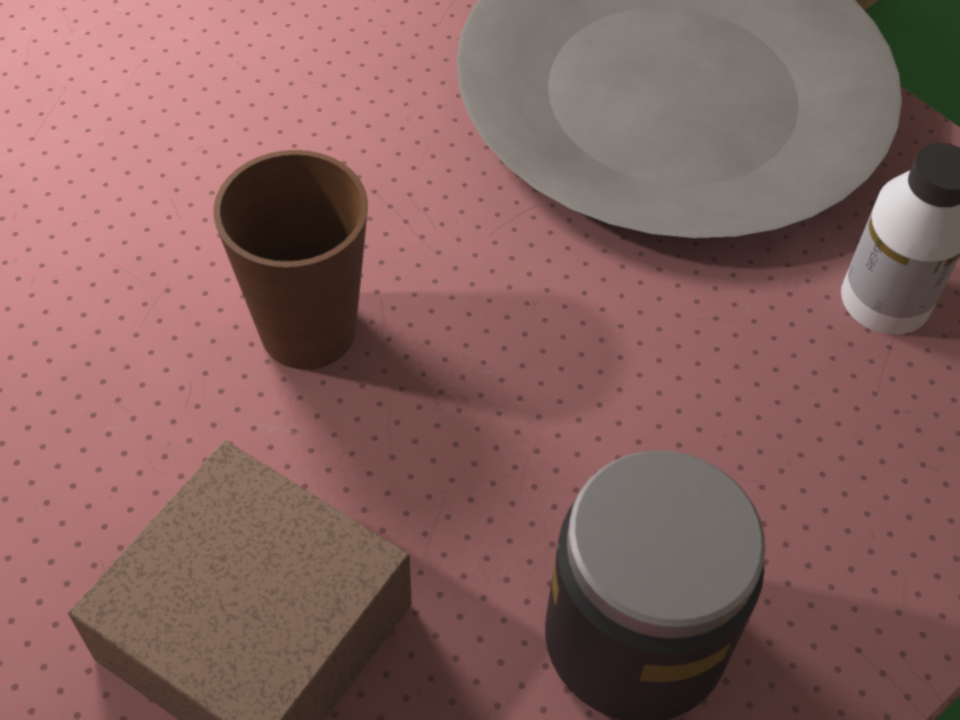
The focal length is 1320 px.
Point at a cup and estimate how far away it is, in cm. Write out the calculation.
Pixel: (296, 226)
Opposite edges: (268, 153), (347, 350)
Size in the image = sqrt((347 - 268)**2 + (350 - 153)**2) = 212 px
Real size ~ 11.0 cm
Distance from the camera = focal length * real size / size in the image = 1320 * 11.0 / 212 = 68.5 cm
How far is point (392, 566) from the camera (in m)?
0.561
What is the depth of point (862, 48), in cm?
79.9
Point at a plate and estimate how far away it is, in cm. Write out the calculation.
Pixel: (683, 106)
Opposite edges: (470, 119), (898, 119)
Size in the image = 898 - 470 = 428 px
Real size ~ 24.6 cm
Distance from the camera = focal length * real size / size in the image = 1320 * 24.6 / 428 = 75.9 cm
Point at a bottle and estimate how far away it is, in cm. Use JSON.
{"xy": [908, 245], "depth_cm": 64.7}
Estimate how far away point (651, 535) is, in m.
0.515
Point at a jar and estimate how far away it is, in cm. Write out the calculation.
Pixel: (653, 584)
Opposite edges: (553, 569), (756, 603)
Size in the image = sqrt((756 - 553)**2 + (603 - 569)**2) = 206 px
Real size ~ 8.1 cm
Distance from the camera = focal length * real size / size in the image = 1320 * 8.1 / 206 = 51.9 cm
